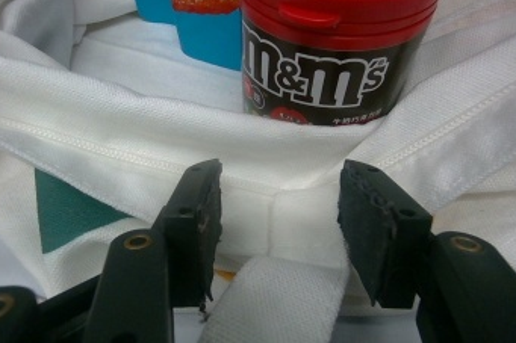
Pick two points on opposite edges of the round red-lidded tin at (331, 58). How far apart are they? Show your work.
Physical size ≈ 5.5 cm
Endpoints: (242, 58), (410, 58)
Size in pixels = 410 - 242 = 168 px
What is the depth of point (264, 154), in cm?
10.6
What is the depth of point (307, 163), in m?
0.111
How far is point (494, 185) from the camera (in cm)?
11.8
